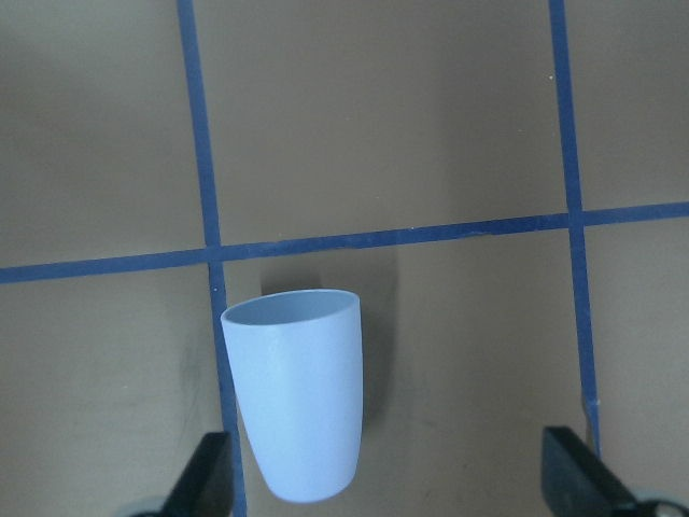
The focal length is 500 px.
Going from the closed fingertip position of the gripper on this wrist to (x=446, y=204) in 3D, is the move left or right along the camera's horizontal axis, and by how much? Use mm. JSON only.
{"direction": "right", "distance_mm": 52}

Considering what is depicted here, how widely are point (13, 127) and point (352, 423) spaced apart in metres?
0.279

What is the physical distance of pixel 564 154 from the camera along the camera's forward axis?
321mm

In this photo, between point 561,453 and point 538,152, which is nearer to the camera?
point 561,453

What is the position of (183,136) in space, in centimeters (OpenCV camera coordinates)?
(-10.3, -7.9, 31.7)

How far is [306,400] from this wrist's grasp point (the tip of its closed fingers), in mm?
106

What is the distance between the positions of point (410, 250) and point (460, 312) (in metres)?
0.052

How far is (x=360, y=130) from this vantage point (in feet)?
1.044

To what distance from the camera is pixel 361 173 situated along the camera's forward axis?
0.320m

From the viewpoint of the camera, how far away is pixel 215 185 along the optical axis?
0.319m

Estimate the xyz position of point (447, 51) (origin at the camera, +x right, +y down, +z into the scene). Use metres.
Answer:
(0.064, -0.132, 0.316)

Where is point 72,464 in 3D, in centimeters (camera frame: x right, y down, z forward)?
(-17.9, 13.4, 32.7)

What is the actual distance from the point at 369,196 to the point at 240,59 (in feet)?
0.388

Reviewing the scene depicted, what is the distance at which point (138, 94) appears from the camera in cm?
31.5

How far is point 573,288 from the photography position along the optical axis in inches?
12.84

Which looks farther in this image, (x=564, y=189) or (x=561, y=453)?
(x=564, y=189)

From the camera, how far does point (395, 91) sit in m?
0.317

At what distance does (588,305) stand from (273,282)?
0.206 meters

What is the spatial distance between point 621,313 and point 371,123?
205mm

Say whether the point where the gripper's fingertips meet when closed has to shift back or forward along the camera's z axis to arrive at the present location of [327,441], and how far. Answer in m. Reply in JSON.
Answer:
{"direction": "forward", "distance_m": 0.108}

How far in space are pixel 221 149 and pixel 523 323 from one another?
22.5 centimetres

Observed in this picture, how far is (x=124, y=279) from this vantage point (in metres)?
0.321

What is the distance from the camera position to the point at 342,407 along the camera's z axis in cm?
27.0

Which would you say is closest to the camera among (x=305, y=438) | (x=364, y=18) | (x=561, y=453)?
(x=561, y=453)

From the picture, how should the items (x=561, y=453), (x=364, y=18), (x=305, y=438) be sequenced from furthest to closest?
(x=364, y=18)
(x=305, y=438)
(x=561, y=453)

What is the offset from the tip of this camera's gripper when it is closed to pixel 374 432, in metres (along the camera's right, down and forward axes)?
(0.006, 0.056, 0.170)

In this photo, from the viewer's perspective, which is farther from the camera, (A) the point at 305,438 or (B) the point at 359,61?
(B) the point at 359,61
